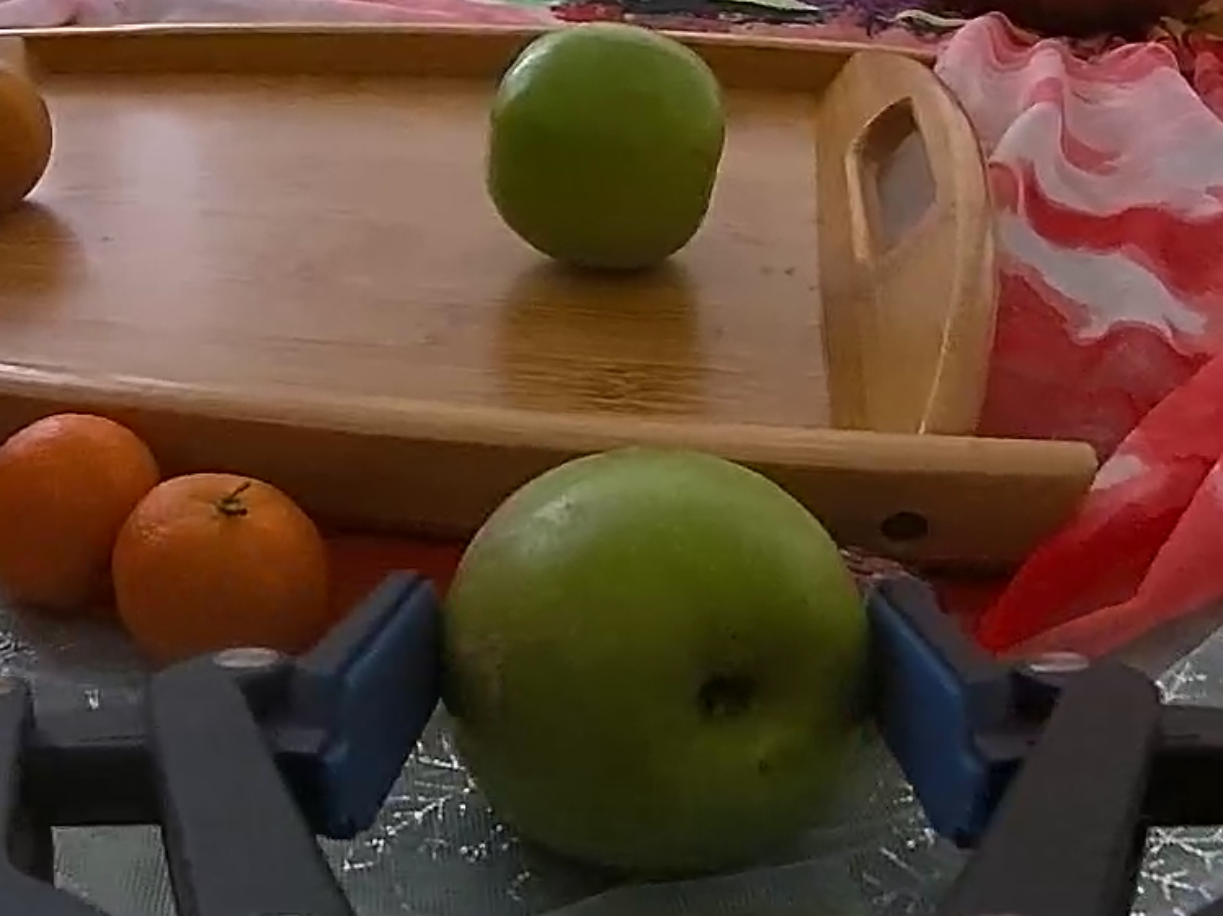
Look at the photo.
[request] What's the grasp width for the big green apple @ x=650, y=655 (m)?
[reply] 0.045 m.
